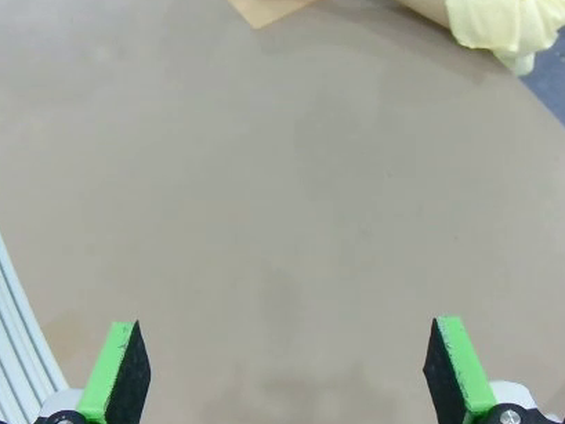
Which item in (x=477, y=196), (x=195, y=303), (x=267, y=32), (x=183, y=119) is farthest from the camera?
(x=267, y=32)

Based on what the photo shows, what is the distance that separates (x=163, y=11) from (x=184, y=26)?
0.043m

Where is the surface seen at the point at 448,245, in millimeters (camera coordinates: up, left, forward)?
(-33, -162, 474)

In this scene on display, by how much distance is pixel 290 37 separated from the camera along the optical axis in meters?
0.570

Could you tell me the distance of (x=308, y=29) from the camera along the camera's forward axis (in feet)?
1.886

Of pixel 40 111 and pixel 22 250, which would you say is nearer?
pixel 22 250

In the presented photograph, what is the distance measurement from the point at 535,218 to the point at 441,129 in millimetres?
140

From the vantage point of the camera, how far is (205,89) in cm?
54.6

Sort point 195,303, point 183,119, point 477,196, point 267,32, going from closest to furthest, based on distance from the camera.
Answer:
point 195,303
point 477,196
point 183,119
point 267,32

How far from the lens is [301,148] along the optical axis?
1.692ft

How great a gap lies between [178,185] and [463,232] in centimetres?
28.9

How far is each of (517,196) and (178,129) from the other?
0.367m

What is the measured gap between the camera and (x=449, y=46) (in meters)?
0.563

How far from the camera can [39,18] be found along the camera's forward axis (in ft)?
1.971

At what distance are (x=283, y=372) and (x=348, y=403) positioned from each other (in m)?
0.065

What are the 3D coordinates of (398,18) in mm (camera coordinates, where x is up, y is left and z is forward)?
(239, -143, 580)

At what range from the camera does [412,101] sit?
534 millimetres

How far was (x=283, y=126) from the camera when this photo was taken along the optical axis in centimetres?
52.6

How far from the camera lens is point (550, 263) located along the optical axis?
46.3cm

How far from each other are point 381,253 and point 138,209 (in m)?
0.244

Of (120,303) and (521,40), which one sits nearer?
(120,303)

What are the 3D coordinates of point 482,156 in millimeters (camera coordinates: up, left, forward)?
(58, -214, 508)

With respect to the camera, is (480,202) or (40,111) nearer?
(480,202)
